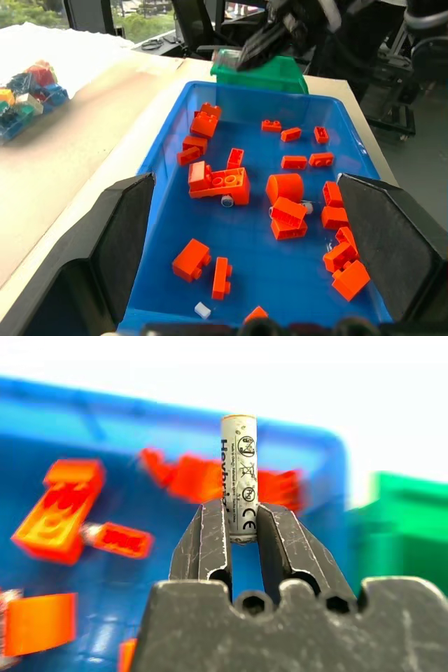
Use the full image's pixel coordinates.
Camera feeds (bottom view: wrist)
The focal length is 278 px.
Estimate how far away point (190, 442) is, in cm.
20.8
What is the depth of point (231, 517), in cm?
10.1
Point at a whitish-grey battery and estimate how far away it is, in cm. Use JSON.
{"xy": [238, 470], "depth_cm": 10.2}
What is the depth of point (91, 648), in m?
0.187
